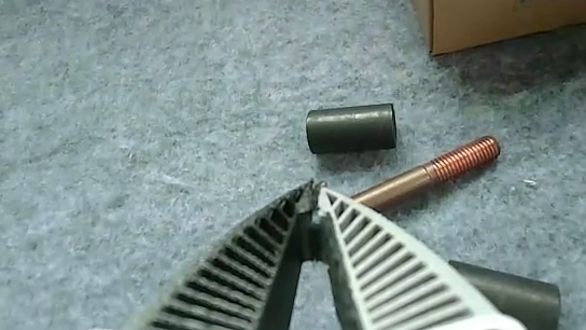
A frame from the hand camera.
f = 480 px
Comparing the worktop @ (x=161, y=24) with the loose bolt @ (x=430, y=173), the nearer to the camera is the loose bolt.
The distance from the camera to the black sleeve @ (x=351, y=129) comes out to 18.7 cm.
Edge to edge, the black sleeve @ (x=351, y=129) spans 1.7 cm.
The longest measurement of the black sleeve @ (x=351, y=129) is around 3.5 cm.
